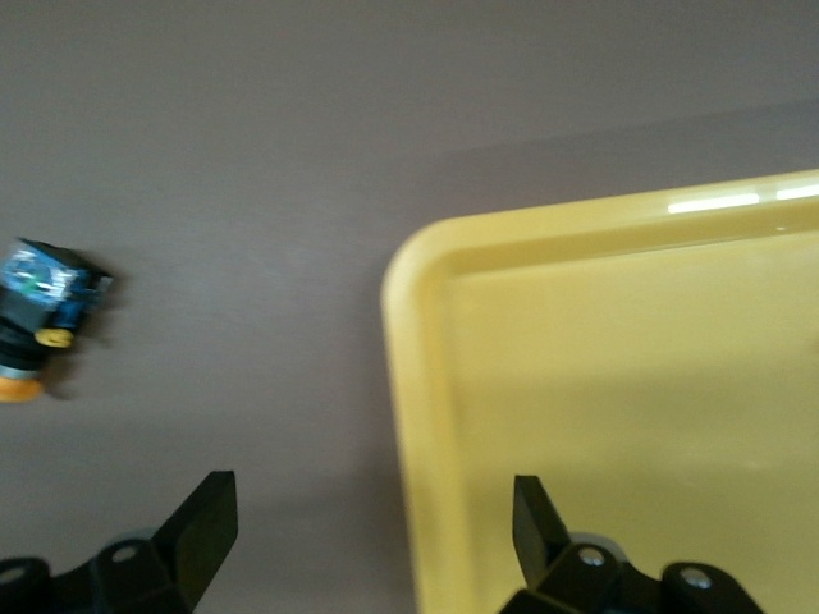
- Would cropping away the left half of this picture keep the orange-yellow cap located at (15, 390) in view?
- no
- If the image were rotated a full 360 degrees, which side would the yellow tray located at (612, 348) be on, right or left?
- right
- Suppose a robot drags the yellow tray located at (612, 348) a little to the right. Relative to the image, is that toward the centre or away from the centre?
- away from the centre
